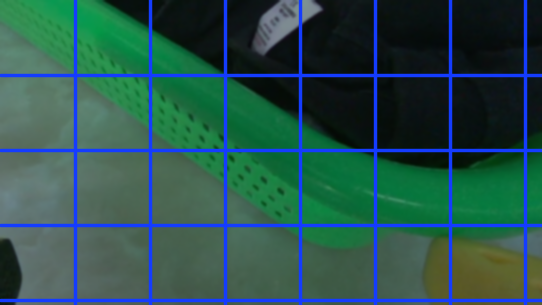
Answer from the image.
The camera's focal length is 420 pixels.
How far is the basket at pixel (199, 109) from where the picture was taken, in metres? 0.109 meters
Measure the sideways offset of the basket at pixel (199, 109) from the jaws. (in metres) Left by 0.006 meters
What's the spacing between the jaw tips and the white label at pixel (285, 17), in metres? 0.109 meters
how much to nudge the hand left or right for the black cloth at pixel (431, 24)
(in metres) Right by 0.068 meters
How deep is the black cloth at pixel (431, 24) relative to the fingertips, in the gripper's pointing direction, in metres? 0.061 meters
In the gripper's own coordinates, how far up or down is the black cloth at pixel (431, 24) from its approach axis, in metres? Up by 0.037 meters
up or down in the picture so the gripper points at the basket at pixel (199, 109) Up
